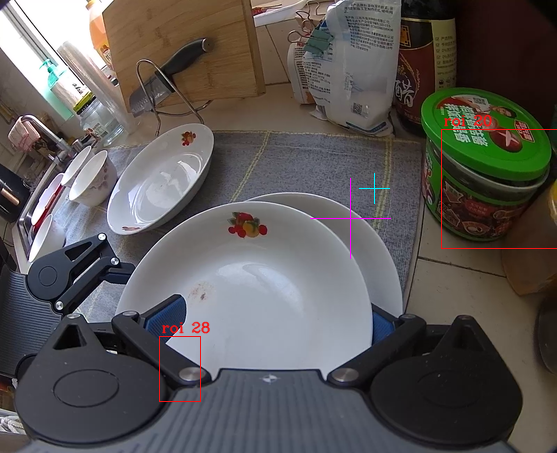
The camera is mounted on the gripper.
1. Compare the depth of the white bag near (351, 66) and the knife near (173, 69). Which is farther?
the knife
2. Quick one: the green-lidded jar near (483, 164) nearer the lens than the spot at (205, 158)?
yes
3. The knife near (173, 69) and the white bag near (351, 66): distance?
22 cm
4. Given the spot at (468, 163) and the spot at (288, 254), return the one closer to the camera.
the spot at (468, 163)
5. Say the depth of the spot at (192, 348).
15 cm
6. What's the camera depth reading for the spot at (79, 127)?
74 cm
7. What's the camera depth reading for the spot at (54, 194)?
56 cm
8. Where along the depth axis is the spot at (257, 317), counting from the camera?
15 cm
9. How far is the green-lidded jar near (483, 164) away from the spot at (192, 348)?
20 cm
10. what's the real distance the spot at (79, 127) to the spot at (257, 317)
105 cm
